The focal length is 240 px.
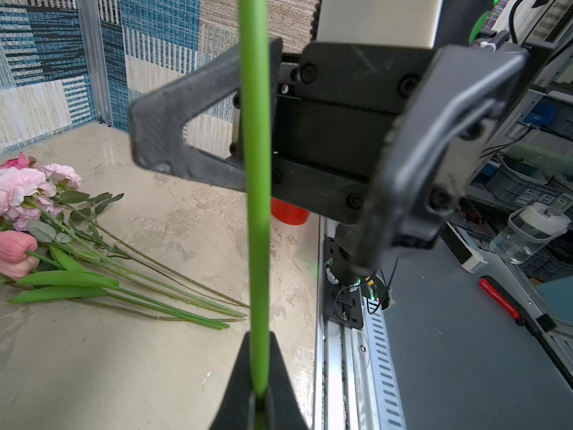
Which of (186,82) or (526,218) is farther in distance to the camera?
(526,218)

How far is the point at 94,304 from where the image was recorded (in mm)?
321

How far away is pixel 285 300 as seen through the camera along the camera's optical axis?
434mm

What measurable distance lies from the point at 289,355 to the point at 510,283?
2.127 ft

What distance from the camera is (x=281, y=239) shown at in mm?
545

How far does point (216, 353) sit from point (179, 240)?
0.21 m

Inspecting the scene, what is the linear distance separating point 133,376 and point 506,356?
2.090 feet

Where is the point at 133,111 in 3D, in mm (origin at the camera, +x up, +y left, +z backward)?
(28, 45, -66)

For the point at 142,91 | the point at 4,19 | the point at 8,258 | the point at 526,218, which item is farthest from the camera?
the point at 526,218

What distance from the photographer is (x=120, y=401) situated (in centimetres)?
26.2

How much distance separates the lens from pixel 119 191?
0.50 metres

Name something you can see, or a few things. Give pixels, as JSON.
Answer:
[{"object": "long green stem", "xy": [258, 186]}]

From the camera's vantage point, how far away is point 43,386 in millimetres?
246

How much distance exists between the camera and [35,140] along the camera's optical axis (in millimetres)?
549

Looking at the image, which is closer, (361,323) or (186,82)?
(186,82)

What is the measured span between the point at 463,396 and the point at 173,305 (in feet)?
1.55

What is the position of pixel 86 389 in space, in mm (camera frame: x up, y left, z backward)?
(-187, 229, -257)

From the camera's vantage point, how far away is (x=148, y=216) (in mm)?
471
